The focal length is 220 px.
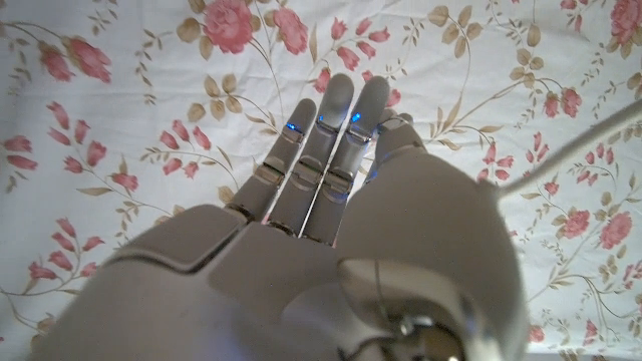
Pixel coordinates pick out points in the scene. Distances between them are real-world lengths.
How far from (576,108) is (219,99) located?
0.486 meters

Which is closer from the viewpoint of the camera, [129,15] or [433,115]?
[129,15]

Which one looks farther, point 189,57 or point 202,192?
point 202,192

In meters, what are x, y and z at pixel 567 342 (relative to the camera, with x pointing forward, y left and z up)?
(0.424, -0.460, -0.270)

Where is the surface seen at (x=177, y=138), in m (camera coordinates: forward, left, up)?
(0.257, 0.170, 0.053)

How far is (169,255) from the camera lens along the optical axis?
60 millimetres

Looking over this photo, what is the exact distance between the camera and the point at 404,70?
0.896ft

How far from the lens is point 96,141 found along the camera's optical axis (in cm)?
24.6

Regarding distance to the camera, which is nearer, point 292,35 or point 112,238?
point 292,35

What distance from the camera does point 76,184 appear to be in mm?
254

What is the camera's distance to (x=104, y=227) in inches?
10.70

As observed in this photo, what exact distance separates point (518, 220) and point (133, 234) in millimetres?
552

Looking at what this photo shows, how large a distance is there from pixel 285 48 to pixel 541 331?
23.85 inches

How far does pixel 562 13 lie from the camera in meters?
0.284

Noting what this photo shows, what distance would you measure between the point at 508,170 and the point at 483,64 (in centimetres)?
14.7

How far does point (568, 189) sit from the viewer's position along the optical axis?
35.4cm

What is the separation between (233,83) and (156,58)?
7.6 cm

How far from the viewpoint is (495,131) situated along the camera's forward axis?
311 millimetres

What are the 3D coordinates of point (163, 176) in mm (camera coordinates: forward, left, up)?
(266, 193, 13)

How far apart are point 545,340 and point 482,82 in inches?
17.86

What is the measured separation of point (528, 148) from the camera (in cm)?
32.6
